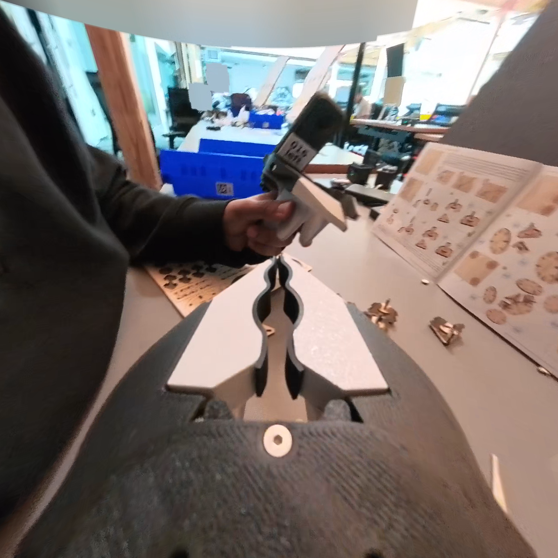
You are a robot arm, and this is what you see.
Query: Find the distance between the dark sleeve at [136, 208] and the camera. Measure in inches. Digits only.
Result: 12.5
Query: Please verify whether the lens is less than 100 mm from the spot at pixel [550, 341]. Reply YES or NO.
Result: NO
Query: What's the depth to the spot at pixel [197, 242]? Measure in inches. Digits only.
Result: 12.4
